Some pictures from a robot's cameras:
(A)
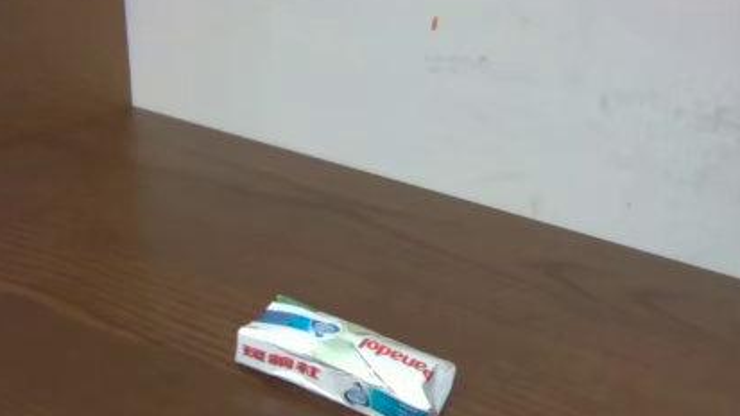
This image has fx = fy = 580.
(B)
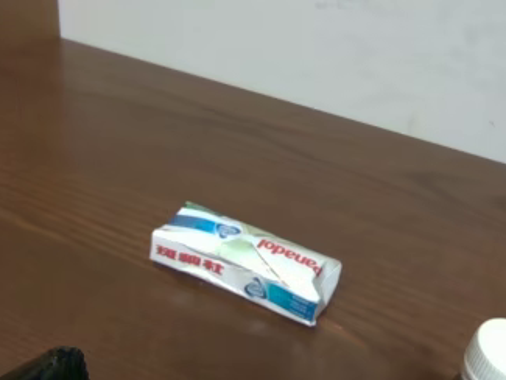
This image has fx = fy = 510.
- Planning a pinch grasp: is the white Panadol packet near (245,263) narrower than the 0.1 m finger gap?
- yes
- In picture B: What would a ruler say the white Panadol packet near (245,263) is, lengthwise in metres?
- 0.125 m
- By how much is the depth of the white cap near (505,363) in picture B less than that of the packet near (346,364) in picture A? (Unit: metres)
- 0.142 m
